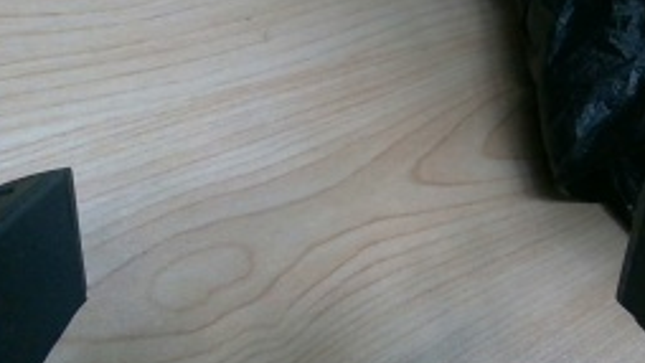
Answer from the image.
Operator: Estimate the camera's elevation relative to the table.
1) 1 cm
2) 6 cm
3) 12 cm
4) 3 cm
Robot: 3
